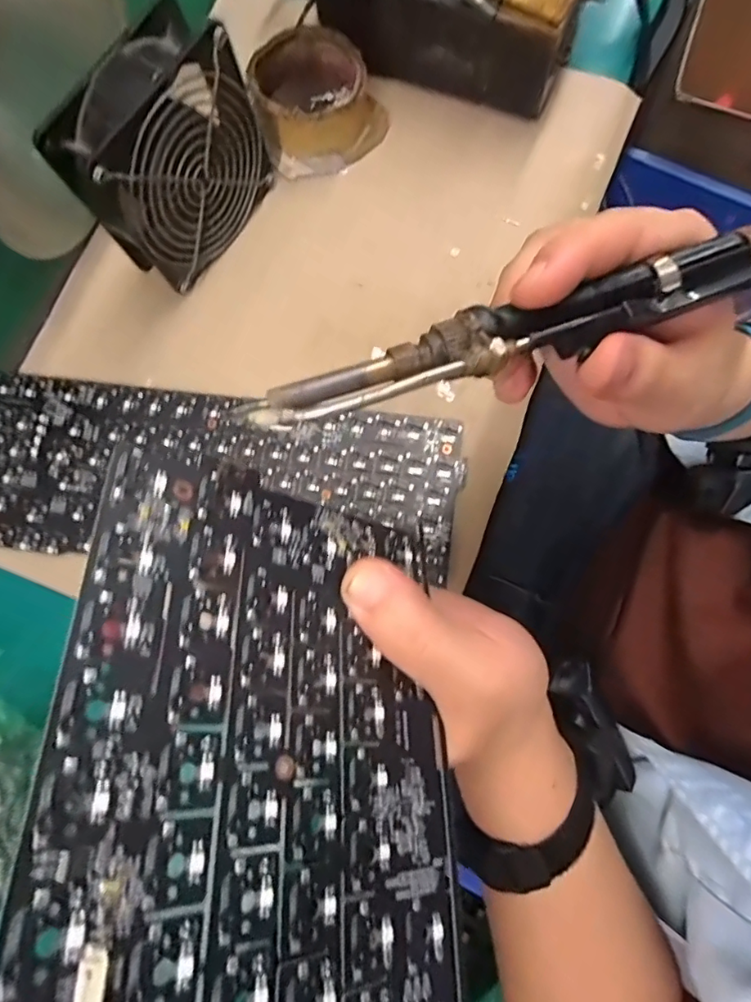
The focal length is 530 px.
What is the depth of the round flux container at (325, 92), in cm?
39.6
